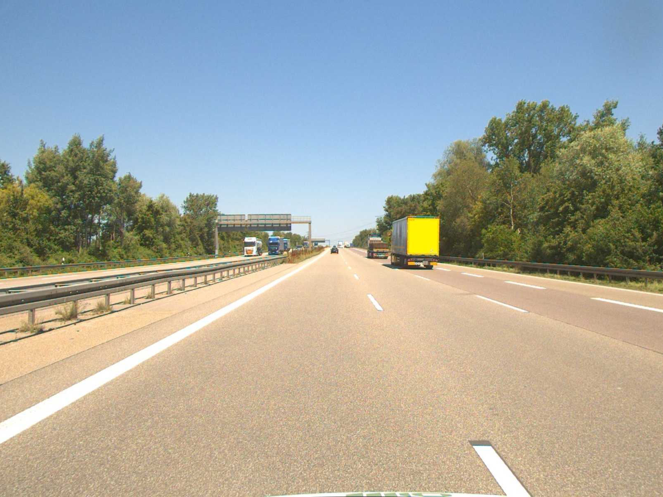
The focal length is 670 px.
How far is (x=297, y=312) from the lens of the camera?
16.3m

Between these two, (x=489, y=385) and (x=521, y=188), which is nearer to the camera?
(x=489, y=385)

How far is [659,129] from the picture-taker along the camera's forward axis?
7443 cm

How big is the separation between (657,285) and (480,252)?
124 ft

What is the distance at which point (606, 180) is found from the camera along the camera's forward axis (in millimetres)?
43173

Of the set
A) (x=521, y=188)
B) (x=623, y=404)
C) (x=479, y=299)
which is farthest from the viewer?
(x=521, y=188)

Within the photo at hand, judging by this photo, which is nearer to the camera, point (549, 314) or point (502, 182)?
point (549, 314)

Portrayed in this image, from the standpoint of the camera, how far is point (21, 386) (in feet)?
24.4

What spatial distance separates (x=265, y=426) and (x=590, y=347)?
6758 millimetres

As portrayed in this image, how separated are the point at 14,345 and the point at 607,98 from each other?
164 feet

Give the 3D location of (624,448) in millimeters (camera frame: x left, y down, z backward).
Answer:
(-2304, 1504, -5168)

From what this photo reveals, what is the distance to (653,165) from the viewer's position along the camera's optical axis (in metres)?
46.7

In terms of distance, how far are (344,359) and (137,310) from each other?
8.93m

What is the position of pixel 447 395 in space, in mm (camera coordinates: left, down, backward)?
(-1210, 1469, -6958)

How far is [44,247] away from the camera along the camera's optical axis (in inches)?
2600

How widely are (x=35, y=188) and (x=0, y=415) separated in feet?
218

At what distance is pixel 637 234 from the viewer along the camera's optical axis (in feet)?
106

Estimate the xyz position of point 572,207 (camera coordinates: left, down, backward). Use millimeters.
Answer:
(-15970, -2612, -43685)

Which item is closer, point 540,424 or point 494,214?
point 540,424

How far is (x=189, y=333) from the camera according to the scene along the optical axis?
493 inches

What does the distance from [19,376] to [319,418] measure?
4.08 metres

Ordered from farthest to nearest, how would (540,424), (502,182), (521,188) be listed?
(502,182), (521,188), (540,424)

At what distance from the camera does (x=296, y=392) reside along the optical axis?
7.11 meters
